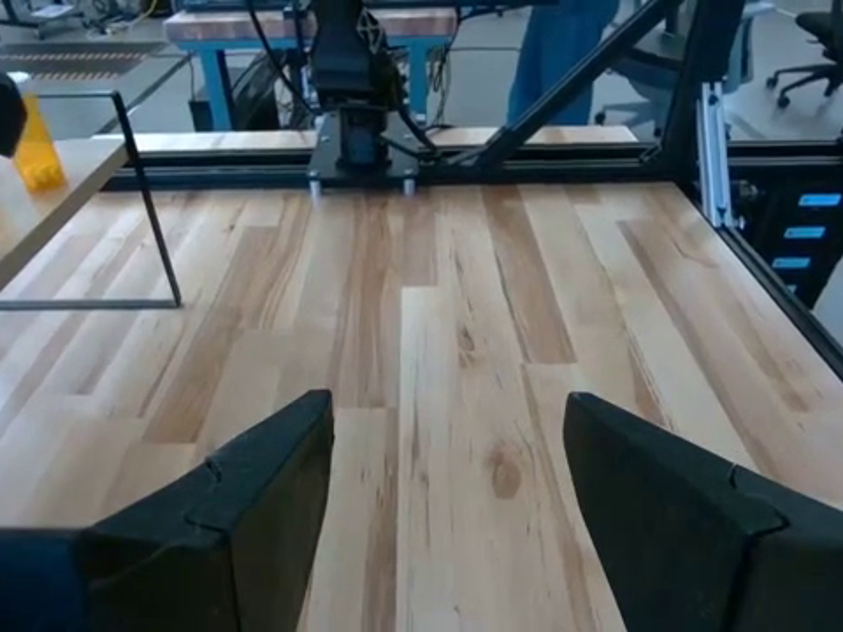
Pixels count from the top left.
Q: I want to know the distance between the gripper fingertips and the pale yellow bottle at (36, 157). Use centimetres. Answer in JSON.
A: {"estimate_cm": 34.3}
